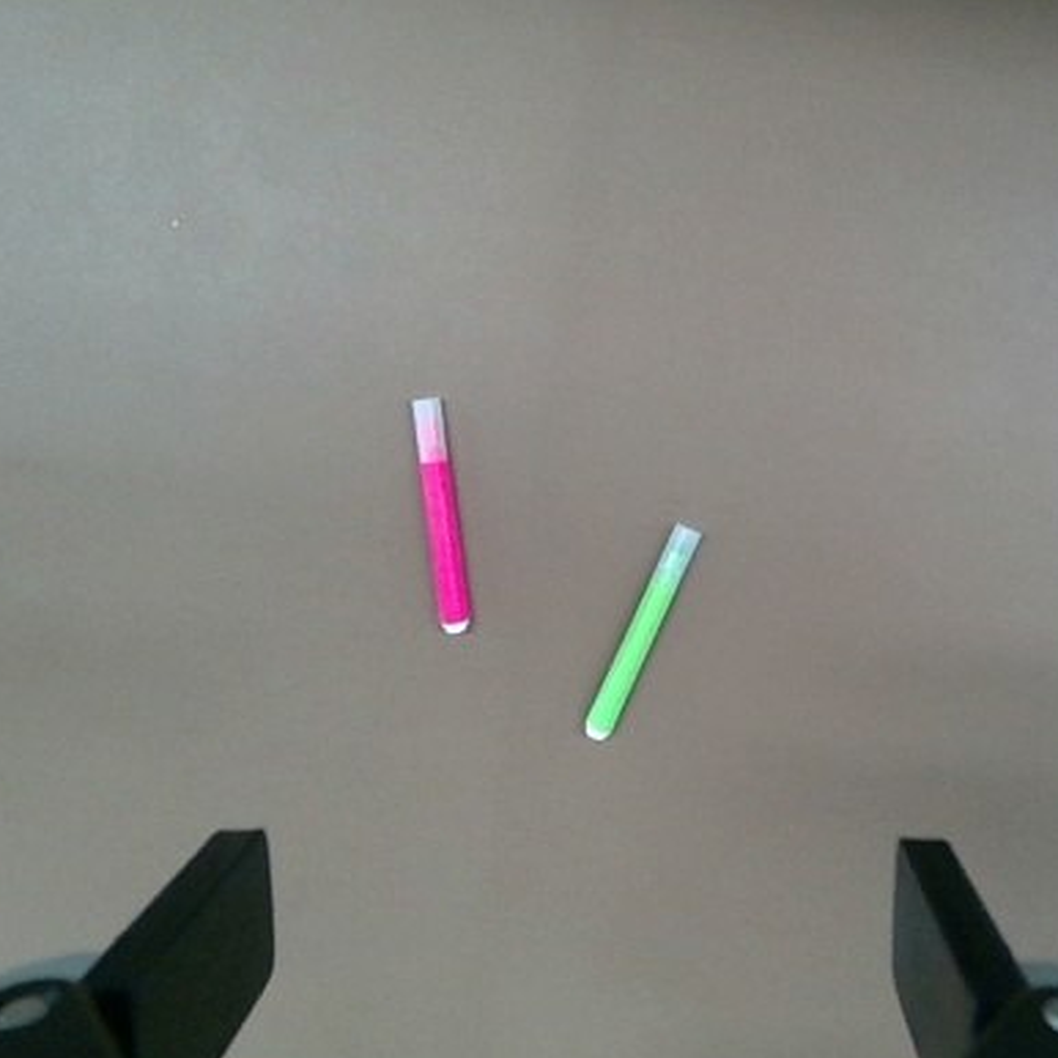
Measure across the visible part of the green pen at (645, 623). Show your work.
Actual span: about 13.4 cm
Edge pixels: (593, 738), (690, 526)
Span in the image = sqrt((690 - 593)^2 + (738 - 526)^2) = 233 px
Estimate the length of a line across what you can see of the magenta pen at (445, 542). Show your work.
Actual span: about 13.2 cm
Edge pixels: (427, 397), (457, 631)
Span in the image = sqrt((457 - 427)^2 + (631 - 397)^2) = 236 px
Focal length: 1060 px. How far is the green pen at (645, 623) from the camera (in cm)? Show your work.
Depth = focal length * actual span / span in the image = 1060 * 13.4 / 233 = 61.0 cm
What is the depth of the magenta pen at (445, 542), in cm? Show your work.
Depth = focal length * actual span / span in the image = 1060 * 13.2 / 236 = 59.3 cm
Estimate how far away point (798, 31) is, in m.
0.585
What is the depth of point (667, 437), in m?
0.602
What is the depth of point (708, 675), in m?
0.615
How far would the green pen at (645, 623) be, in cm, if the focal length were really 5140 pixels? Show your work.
Depth = focal length * actual span / span in the image = 5140 * 13.4 / 233 = 295.6 cm
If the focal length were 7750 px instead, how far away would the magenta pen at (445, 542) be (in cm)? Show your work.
Depth = focal length * actual span / span in the image = 7750 * 13.2 / 236 = 433.5 cm
